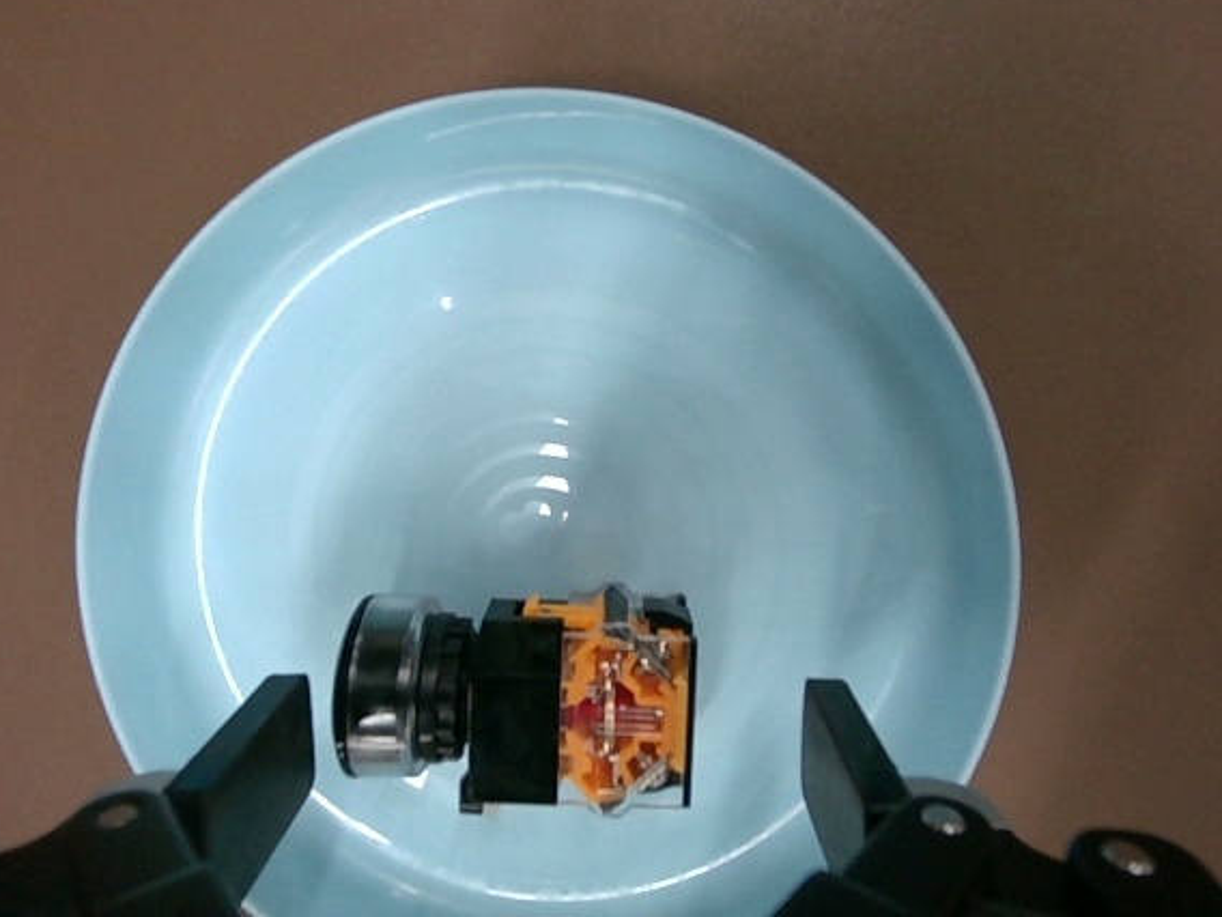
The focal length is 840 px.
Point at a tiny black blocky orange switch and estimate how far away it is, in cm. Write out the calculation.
Pixel: (521, 702)
Endpoints: (337, 691), (694, 702)
Size in the image = sqrt((694 - 337)**2 + (702 - 691)**2) = 357 px
Real size ~ 6.5 cm
Distance = focal length * real size / size in the image = 840 * 6.5 / 357 = 15.3 cm
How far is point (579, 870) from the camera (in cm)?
18.0
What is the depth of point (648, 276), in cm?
17.0
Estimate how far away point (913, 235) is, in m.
0.173
